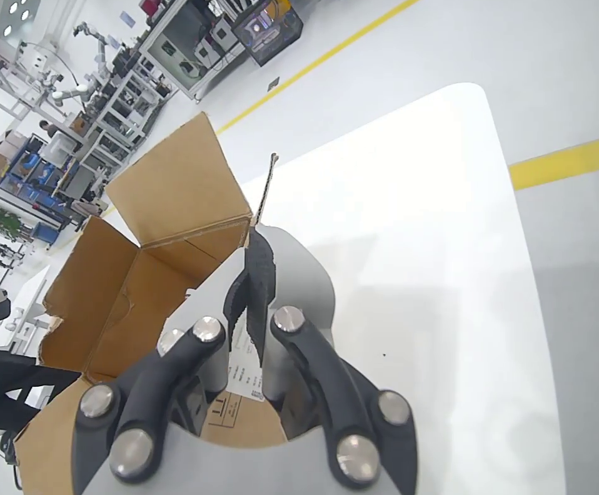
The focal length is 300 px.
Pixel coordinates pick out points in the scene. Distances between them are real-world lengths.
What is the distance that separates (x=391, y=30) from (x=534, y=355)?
2064 millimetres

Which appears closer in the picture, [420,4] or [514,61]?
[514,61]

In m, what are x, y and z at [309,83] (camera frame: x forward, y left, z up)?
(2.094, -0.059, 1.134)

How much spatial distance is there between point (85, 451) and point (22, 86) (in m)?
6.996

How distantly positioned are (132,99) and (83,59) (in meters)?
1.709

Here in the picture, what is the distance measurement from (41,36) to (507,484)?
7854 mm

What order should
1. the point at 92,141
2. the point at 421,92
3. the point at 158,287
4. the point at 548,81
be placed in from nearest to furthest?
the point at 158,287, the point at 548,81, the point at 421,92, the point at 92,141

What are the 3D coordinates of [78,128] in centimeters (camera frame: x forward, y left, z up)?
(440.8, 364.8, 198.0)

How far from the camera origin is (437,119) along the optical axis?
1.459 ft

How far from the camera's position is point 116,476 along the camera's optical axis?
1.92 inches

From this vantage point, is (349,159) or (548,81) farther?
(548,81)

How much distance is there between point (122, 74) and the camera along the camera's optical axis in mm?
4258

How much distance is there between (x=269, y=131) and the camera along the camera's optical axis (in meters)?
2.134

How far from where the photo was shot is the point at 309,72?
2180 millimetres

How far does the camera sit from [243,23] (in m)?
2.534

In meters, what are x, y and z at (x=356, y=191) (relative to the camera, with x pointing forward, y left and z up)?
(0.479, -0.084, 0.086)

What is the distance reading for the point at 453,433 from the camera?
0.893ft

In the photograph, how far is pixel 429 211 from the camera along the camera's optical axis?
1.283 ft

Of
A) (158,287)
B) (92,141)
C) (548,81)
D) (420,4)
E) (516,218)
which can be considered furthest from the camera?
(92,141)

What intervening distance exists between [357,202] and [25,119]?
7.077 metres

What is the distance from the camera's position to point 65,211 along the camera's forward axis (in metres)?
4.552

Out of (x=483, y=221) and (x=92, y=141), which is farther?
(x=92, y=141)

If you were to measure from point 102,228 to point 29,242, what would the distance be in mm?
7007
